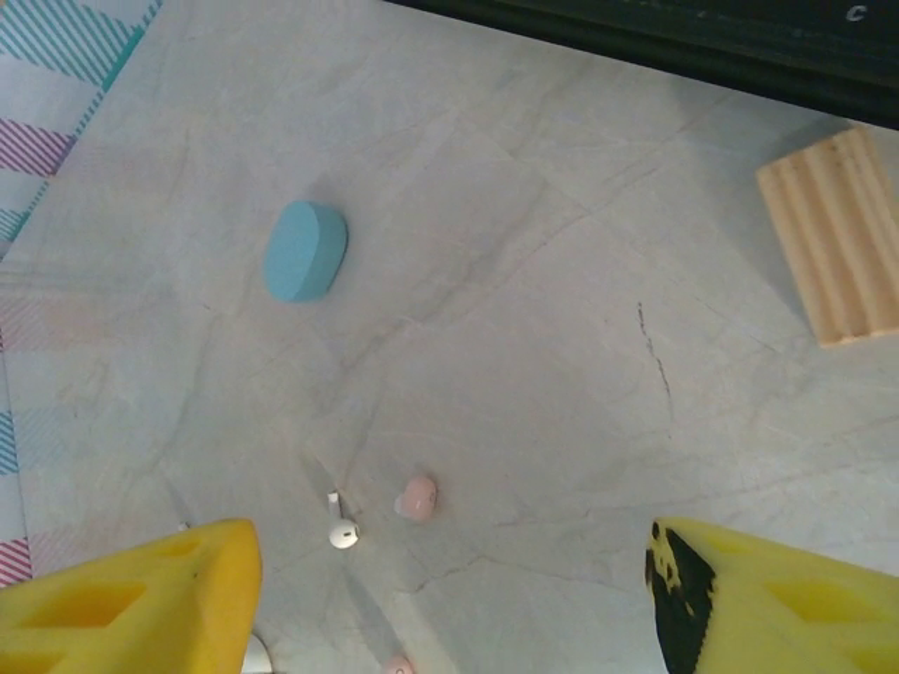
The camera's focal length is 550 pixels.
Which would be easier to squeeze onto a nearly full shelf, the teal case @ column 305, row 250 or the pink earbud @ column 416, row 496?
the pink earbud

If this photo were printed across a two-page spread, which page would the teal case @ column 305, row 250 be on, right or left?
left

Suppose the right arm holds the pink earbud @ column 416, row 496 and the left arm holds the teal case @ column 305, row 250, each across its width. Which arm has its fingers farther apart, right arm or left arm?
left arm

